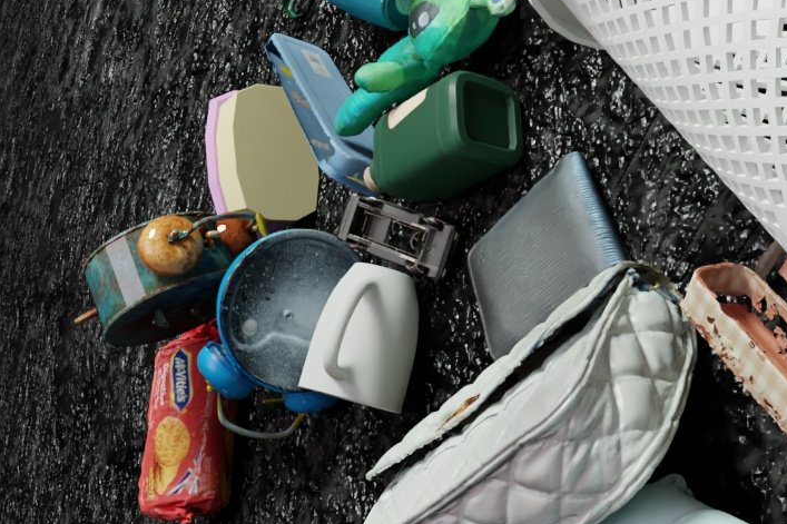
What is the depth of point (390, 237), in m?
0.698
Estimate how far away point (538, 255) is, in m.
0.592
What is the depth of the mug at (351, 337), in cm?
68.0
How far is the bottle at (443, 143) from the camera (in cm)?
70.0
